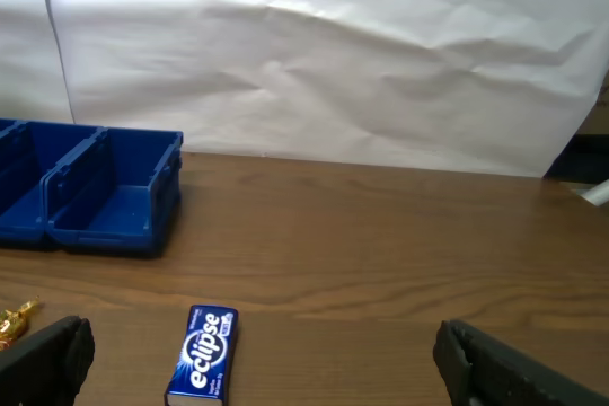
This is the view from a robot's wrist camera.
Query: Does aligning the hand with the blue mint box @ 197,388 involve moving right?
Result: No.
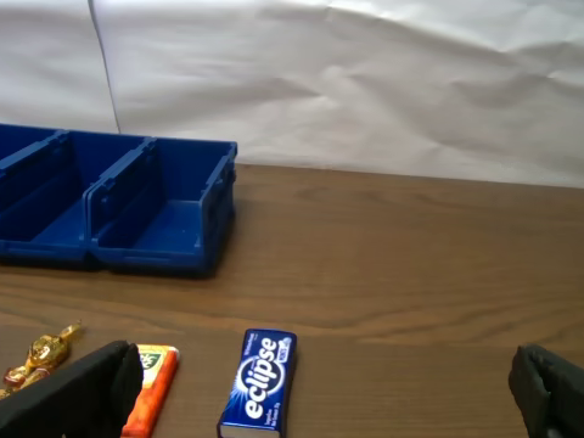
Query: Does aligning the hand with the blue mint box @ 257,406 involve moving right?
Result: No.
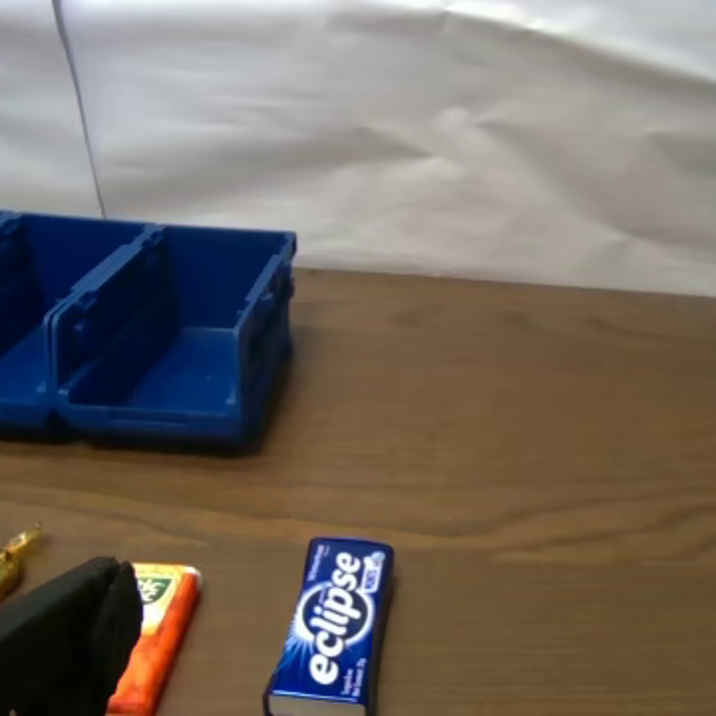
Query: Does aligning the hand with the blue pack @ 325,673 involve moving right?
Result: No.
